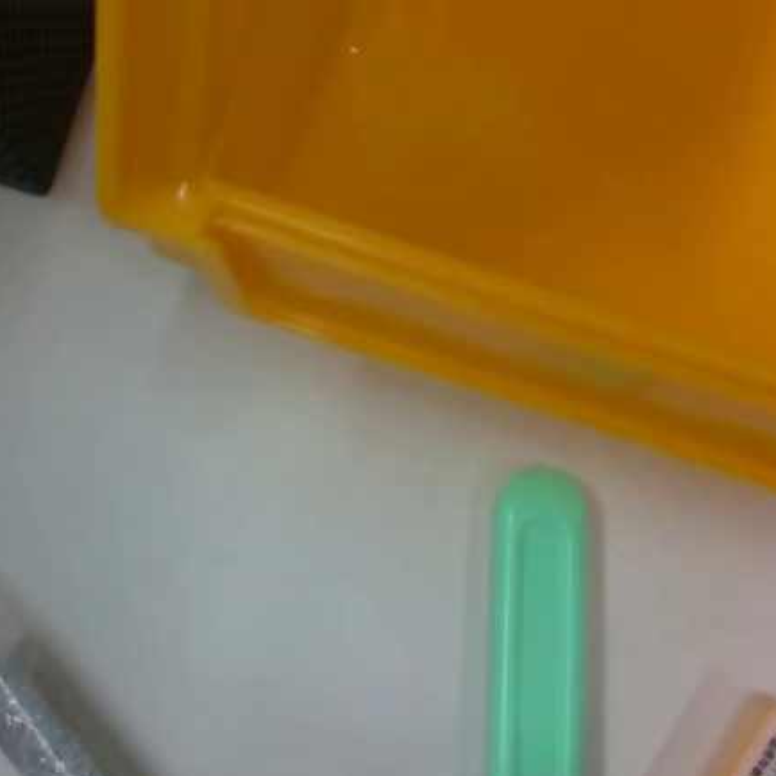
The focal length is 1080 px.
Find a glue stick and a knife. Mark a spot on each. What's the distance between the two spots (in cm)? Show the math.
Glue stick: pixel (65, 762), depth ≈ 18.7 cm
Knife: pixel (540, 660), depth ≈ 18.9 cm
Gap in the image plane ≈ 8.4 cm
Depth gap = 18.9 - 18.7 = 0.2 cm
Distance = √(gap in the image plane² + depth gap²) = √(8.4² + 0.2²) = 8.4 cm
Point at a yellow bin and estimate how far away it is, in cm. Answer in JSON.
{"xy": [431, 303], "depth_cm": 14.6}
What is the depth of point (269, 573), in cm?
19.5
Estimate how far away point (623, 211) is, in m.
0.199
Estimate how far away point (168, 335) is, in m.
0.201
